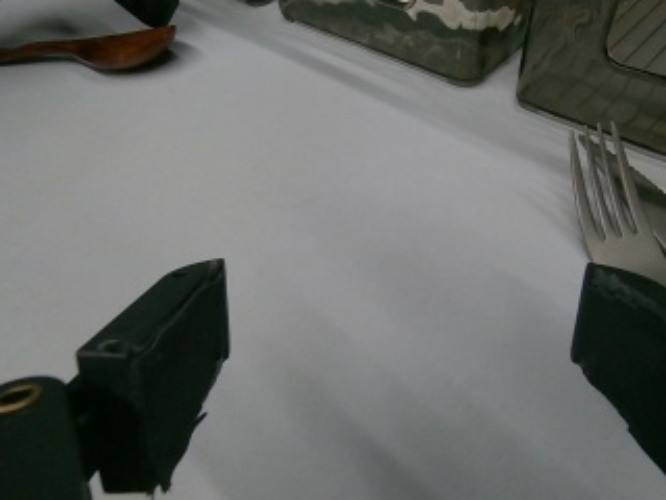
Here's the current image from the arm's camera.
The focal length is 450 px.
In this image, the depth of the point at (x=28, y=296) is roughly 179 millimetres.
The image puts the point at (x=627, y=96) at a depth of 166 millimetres.
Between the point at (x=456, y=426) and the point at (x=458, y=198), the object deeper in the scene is the point at (x=458, y=198).
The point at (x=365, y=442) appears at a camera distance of 125 millimetres.
